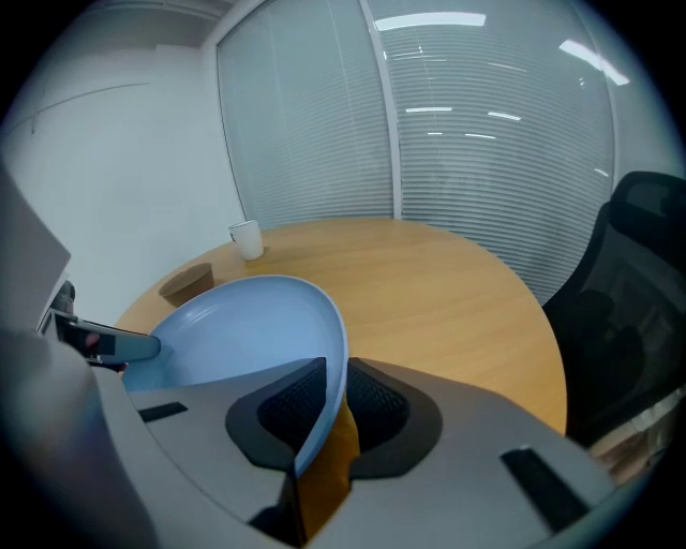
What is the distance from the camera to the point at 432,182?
527 millimetres

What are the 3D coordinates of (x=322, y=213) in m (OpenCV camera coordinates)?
(-0.111, -0.321, 0.807)

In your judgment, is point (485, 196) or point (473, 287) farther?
point (485, 196)

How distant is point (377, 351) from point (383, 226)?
1.356ft

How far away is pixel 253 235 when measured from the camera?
35.5 cm

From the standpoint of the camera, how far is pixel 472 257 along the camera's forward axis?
0.250m

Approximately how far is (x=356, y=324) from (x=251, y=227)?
33.5 cm

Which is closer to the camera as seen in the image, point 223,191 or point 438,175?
point 438,175

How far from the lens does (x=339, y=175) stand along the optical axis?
2.197 feet

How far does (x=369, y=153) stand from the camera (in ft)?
1.884

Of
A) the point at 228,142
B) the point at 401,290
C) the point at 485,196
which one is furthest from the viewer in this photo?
the point at 228,142

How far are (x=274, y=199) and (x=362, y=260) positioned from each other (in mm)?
838

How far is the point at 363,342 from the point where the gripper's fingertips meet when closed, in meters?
0.051

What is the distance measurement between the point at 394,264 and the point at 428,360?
0.567 feet

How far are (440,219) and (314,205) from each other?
600mm

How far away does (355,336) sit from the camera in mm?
155

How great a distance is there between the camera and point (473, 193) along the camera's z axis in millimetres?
475

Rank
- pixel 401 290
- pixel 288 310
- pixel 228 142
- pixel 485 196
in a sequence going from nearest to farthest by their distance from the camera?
pixel 288 310 < pixel 401 290 < pixel 485 196 < pixel 228 142

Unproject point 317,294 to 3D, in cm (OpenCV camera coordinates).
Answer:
(-2.5, 1.8, 15.5)

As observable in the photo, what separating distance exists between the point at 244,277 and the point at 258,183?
0.853 m

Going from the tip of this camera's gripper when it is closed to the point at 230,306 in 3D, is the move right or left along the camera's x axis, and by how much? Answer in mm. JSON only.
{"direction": "left", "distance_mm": 137}

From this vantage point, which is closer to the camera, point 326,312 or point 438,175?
point 326,312

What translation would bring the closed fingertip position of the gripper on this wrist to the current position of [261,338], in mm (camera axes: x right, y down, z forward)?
(-76, 11, 41)

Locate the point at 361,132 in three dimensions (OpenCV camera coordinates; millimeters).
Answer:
(75, -587, 534)

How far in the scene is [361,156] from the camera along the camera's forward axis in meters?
0.590

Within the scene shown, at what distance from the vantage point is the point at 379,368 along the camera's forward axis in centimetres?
8.8
